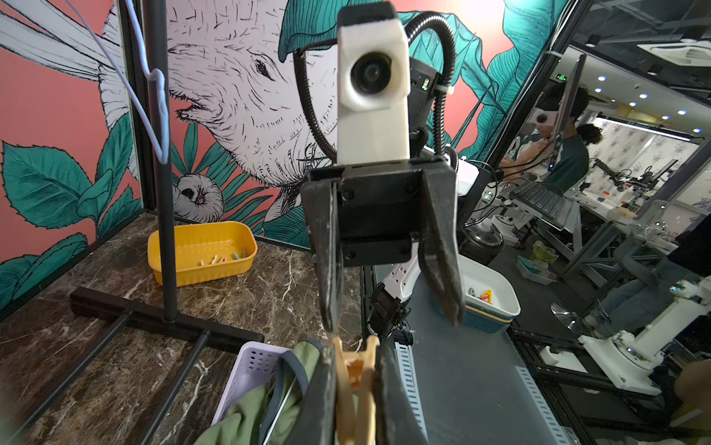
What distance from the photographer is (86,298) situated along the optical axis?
49.3 centimetres

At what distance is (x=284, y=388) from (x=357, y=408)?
406mm

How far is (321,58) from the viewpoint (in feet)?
2.113

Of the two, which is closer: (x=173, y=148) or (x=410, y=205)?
(x=410, y=205)

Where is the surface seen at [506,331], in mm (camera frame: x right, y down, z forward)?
(524, 361, 830)

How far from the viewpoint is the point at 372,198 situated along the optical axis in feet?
0.536

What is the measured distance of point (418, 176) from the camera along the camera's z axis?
161 millimetres

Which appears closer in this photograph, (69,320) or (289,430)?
(289,430)

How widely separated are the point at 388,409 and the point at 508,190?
2.750ft

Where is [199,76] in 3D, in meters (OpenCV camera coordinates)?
(-0.404, -0.351, 0.674)

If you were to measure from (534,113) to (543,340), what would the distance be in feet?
2.214

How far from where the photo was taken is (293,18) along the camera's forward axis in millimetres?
603

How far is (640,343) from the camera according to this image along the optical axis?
74.5cm

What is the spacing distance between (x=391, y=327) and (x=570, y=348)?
710 millimetres

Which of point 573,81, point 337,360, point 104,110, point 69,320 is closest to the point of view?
point 337,360

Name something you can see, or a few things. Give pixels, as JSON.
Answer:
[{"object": "green lit sign", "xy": [561, 78]}]

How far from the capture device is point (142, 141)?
28.38 inches

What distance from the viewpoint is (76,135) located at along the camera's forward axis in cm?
54.9
